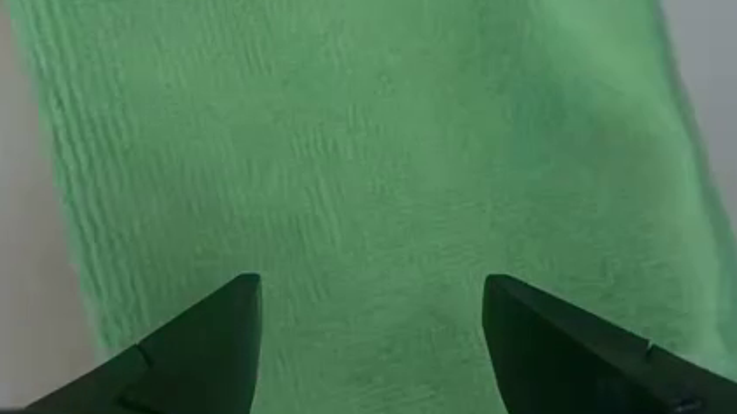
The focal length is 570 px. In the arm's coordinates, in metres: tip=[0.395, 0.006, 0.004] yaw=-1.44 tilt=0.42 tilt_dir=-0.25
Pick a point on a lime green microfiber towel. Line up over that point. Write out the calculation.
Lime green microfiber towel: pixel (346, 60)
Going straight down, the gripper lands at: (355, 283)
Gap right in the image ≈ -0.003 m
Gap up in the image ≈ 0.050 m
Image right, in the arm's axes = (cos(yaw), sin(yaw)) = (cos(-1.44), sin(-1.44)) = (0.130, -0.991)
Image up, in the arm's axes = (-sin(yaw), cos(yaw)) = (0.991, 0.130)
Move = gap right · image right + gap up · image up = -0.003 · (0.130, -0.991) + 0.050 · (0.991, 0.130) = (0.049, 0.009) m
New position = tip + move = (0.395, 0.006) + (0.049, 0.009) = (0.444, 0.015) m
Length of the move = √(0.049² + 0.009²) = 0.050 m
Lined up before the move (within 0.02 m)? 0.050 ≥ 0.02, so no
